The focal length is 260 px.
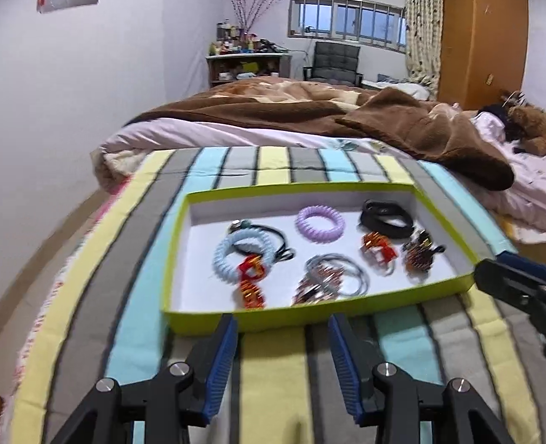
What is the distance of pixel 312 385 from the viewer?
5.59 inches

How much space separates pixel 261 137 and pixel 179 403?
0.590 meters

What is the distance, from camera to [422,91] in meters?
1.874

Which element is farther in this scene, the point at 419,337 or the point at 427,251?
the point at 427,251

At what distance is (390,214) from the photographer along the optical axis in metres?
0.287

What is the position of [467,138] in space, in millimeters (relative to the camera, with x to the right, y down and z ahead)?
(479, -228, 493)

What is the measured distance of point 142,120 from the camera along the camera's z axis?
65.3cm

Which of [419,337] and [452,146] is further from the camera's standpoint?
[452,146]

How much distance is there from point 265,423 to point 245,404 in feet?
0.059

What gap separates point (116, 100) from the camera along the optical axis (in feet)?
3.918

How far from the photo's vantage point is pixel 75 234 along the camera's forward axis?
1056mm

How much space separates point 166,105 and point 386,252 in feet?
2.398

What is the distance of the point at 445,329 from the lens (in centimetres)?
16.8

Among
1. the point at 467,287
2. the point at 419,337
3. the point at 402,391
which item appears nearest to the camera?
the point at 402,391

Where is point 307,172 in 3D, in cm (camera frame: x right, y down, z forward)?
(4.9, -7.2, 36.8)

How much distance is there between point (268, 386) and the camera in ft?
0.466

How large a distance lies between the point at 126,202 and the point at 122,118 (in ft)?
4.436

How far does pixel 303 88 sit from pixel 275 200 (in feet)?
3.521

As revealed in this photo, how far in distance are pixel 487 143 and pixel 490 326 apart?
611 mm

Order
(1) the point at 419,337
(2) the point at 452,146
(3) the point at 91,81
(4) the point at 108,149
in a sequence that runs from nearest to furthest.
(1) the point at 419,337, (2) the point at 452,146, (4) the point at 108,149, (3) the point at 91,81

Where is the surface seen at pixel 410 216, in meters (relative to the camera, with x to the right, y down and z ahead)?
(0.158, -0.010, 0.270)

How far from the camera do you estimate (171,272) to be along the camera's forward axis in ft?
0.610

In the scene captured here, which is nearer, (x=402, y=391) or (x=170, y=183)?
(x=402, y=391)
